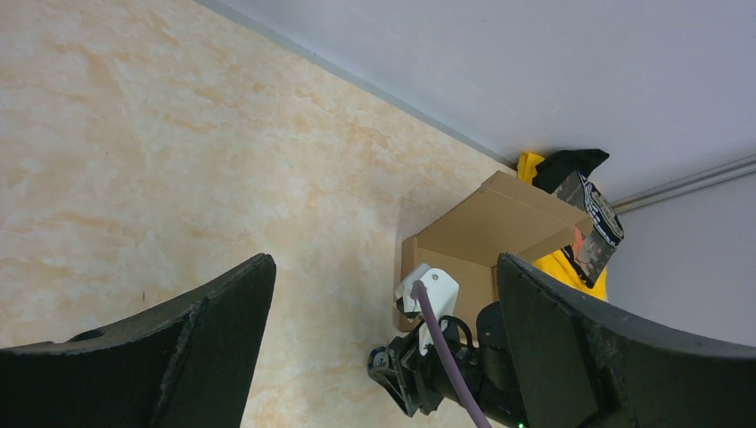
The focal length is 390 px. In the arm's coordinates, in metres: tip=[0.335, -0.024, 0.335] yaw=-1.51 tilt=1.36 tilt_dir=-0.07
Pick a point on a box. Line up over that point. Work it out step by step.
Box: pixel (510, 218)
Where the gripper would land: (214, 348)
Offset right in the picture ~ 0.329 m
Offset up in the picture ~ 0.180 m
Picture right, in the arm's axes = (cos(yaw), sin(yaw)) = (cos(-1.51), sin(-1.51)) = (0.061, -0.998)
Picture up, in the arm's axes = (-sin(yaw), cos(yaw)) = (0.998, 0.061)
Move = offset right * picture right + offset up * picture up = 0.329 * (0.061, -0.998) + 0.180 * (0.998, 0.061) = (0.200, -0.317) m
Target = tip + move = (0.335, -0.024) + (0.200, -0.317) = (0.535, -0.341) m
Distance to move = sqrt(0.200**2 + (-0.317)**2) = 0.375 m
Lined up already (within 0.02 m)? 0.375 >= 0.02, so no
